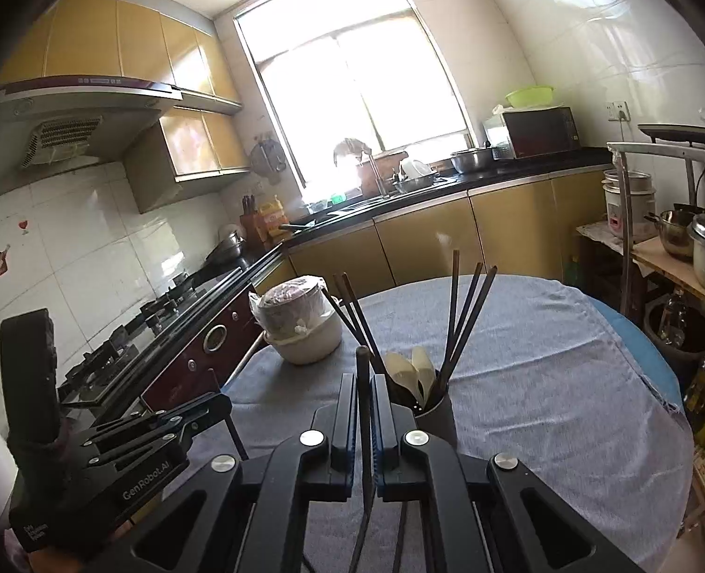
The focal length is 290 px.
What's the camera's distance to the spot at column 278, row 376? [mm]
Close to 594 millimeters.
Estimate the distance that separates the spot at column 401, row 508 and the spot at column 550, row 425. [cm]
Close to 20.3 centimeters.
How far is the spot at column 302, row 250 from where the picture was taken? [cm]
It's about 131.1 centimeters away.
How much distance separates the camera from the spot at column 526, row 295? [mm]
Roughly 519 millimeters.
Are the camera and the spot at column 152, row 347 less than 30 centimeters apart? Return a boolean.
False
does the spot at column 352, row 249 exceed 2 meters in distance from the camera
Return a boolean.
False
